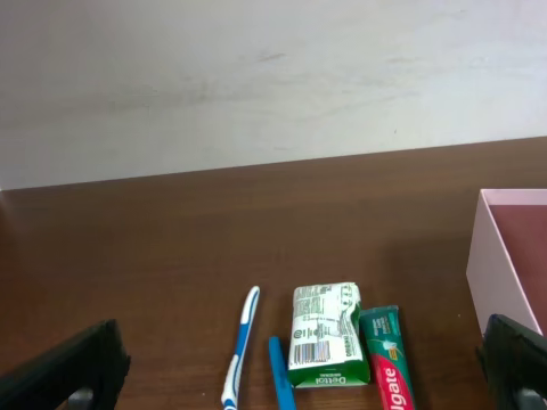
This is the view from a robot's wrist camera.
**Question:** How far do I need to slide sideways to line up with the blue-and-white toothbrush, in inches?
**Answer:** Left by 2.1 inches.

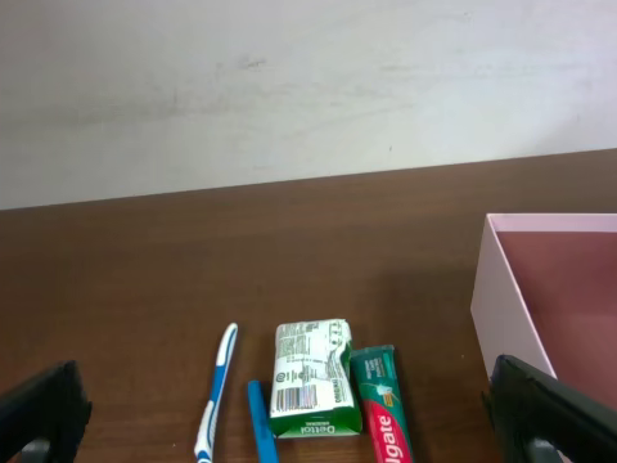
**Question:** How far do I need to slide sideways to line up with the blue-and-white toothbrush, in inches?
**Answer:** Left by 2.1 inches.

